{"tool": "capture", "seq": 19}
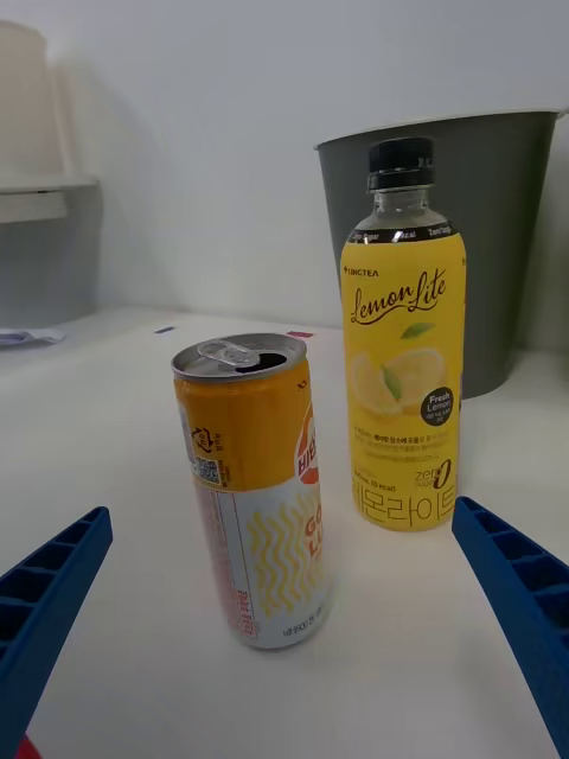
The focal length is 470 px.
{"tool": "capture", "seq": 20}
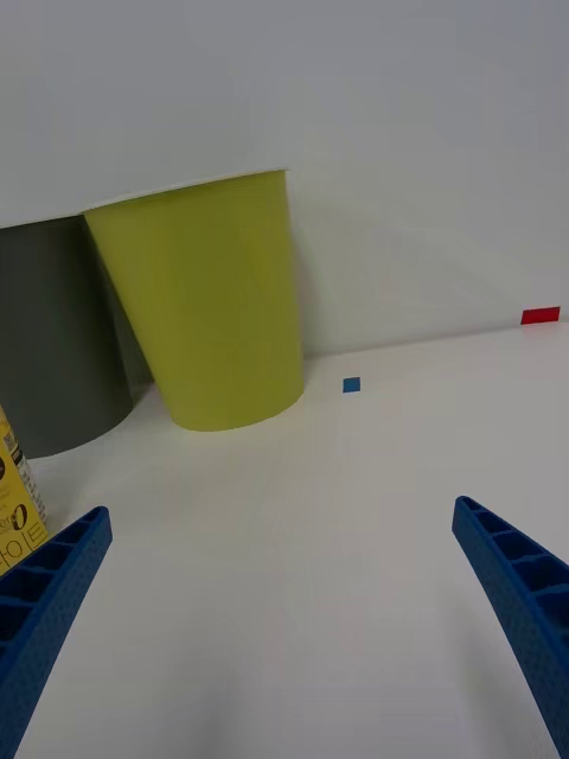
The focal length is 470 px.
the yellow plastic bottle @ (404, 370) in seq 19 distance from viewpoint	23.1 centimeters
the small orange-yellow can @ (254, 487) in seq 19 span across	5.0 centimeters
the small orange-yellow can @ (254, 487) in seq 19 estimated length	13.8 centimeters
